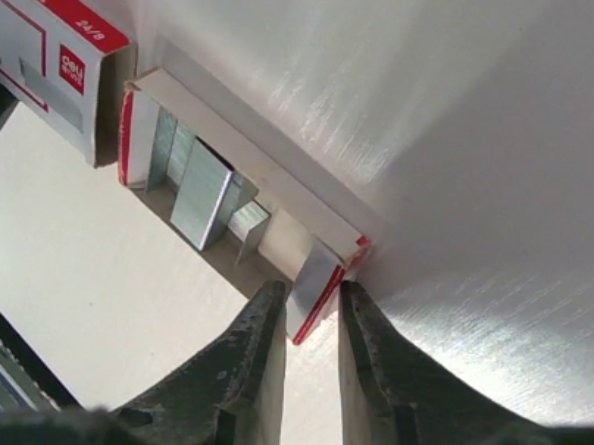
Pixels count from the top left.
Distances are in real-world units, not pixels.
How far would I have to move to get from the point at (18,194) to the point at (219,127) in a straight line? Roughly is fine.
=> ~15cm
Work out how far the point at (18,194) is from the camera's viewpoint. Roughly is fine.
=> ~26cm
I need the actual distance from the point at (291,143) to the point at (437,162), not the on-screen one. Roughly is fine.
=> ~4cm
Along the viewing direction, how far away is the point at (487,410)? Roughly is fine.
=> ~8cm
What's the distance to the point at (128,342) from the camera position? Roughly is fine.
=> ~26cm
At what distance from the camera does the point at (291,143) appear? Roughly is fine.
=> ~14cm
